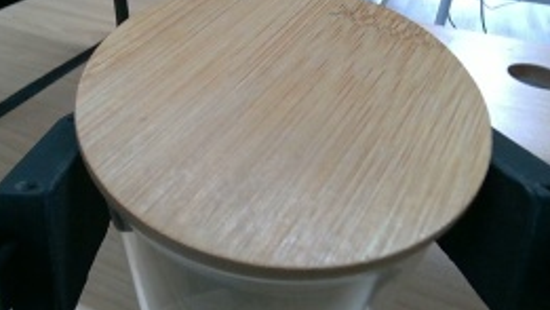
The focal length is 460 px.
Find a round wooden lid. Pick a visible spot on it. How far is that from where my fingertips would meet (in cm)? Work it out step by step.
Where the fingertips would meet: at (260, 133), depth: about 11.2 cm
Round wooden lid: at (285, 136), depth: about 6.2 cm
Forward = object depth - fingertip depth = 6.2 - 11.2 = -5.0 cm
Right of the fingertips: about 0.0 cm
Down from the fingertips: about -0.3 cm
Straight-line distance = sqrt(forward^2 + right^2 + down^2) = sqrt((-5.0)^2 + 0.0^2 + (-0.3)^2) = 5.0 cm
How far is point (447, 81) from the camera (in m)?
0.072
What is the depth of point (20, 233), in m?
0.067
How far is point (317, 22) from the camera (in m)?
0.082
